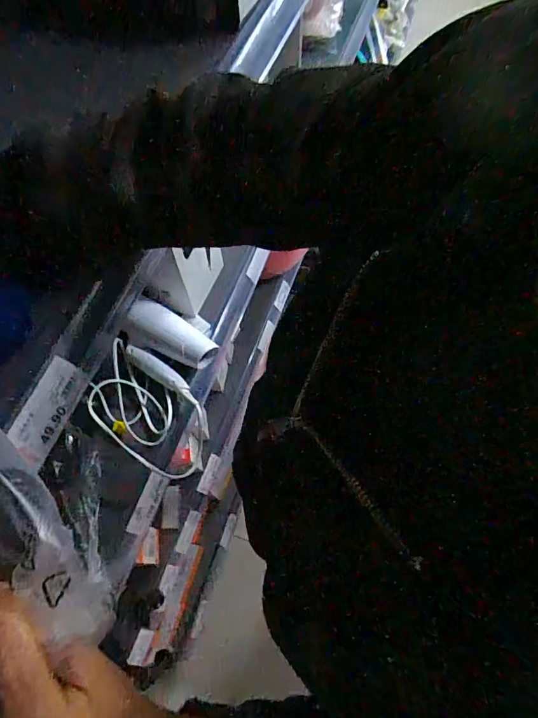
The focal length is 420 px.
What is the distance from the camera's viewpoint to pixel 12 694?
0.184 m

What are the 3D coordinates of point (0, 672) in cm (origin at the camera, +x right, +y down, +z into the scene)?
(-11.7, 13.7, 18.5)

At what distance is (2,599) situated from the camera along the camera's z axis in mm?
197

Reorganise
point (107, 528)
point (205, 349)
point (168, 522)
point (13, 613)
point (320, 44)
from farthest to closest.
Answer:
point (320, 44) > point (168, 522) > point (205, 349) > point (107, 528) > point (13, 613)

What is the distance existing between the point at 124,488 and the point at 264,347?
2.025 feet

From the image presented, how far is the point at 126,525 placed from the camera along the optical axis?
61.6 centimetres

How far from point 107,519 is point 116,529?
18mm

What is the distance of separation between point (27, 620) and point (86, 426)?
0.476 m

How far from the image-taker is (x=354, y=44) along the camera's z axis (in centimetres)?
117.3

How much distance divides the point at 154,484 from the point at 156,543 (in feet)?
1.007

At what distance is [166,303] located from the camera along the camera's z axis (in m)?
0.735

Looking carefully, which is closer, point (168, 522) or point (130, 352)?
point (130, 352)

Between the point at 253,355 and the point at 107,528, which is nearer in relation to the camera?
the point at 107,528

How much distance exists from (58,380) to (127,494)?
1.101 ft

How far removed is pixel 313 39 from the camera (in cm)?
107.2

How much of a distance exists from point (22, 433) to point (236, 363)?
828mm

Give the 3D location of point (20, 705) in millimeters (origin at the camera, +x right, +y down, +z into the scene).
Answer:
(-107, 149, 183)

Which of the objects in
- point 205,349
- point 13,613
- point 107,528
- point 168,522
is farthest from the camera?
point 168,522

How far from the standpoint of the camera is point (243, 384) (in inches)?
45.65

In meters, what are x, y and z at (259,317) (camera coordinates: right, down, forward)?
(-0.025, -0.114, 1.162)

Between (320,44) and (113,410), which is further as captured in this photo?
(320,44)

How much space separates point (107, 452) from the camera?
2.109 feet

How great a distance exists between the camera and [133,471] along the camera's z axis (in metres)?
0.653
